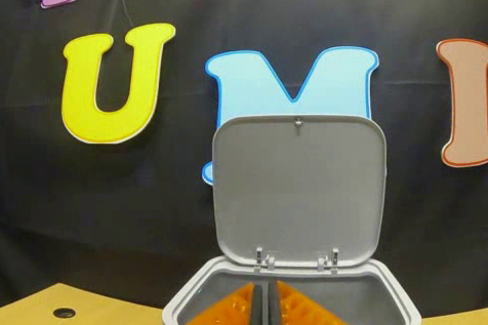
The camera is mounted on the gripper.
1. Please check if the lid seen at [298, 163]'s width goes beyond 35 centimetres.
no
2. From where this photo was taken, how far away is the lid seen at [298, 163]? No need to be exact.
Roughly 35 centimetres.
